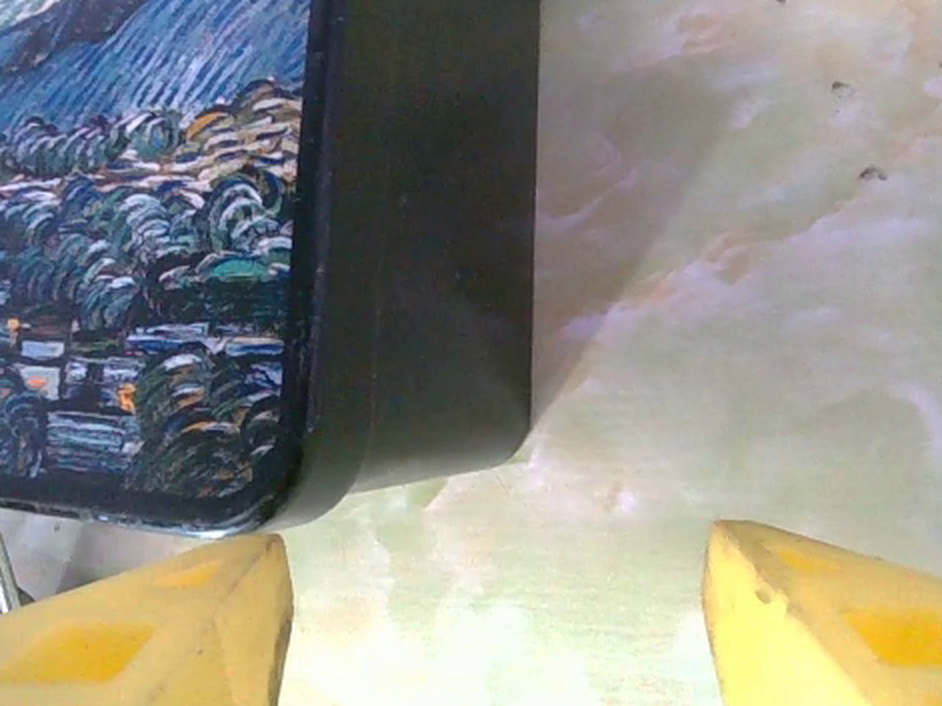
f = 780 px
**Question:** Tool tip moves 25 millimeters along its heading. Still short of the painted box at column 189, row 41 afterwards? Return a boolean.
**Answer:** true

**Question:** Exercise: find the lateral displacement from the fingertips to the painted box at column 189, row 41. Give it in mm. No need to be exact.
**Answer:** 42 millimeters to the left

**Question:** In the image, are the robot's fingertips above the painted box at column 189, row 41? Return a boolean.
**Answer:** false

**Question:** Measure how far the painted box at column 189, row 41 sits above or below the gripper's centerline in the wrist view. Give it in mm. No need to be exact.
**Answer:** 55 millimeters up

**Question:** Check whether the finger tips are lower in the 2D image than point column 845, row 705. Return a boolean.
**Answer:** false

